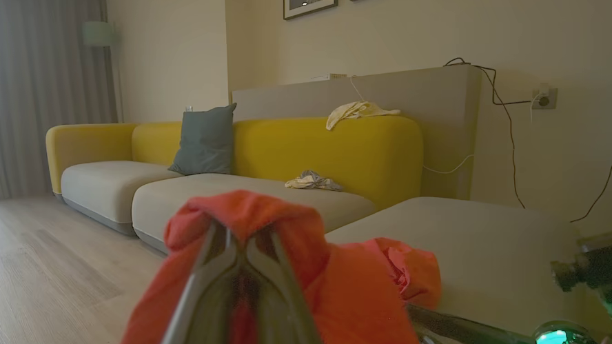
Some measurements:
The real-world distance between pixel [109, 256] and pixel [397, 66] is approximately 1811 millimeters.
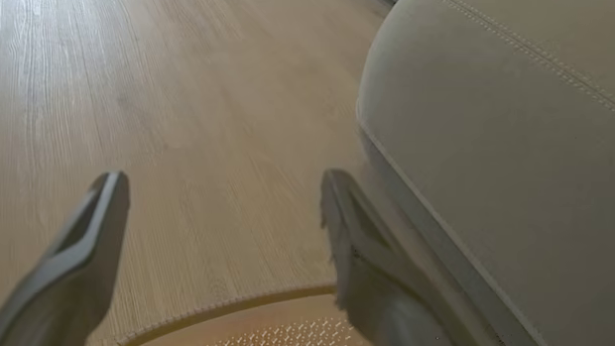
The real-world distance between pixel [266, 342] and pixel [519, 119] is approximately 326 millimeters.
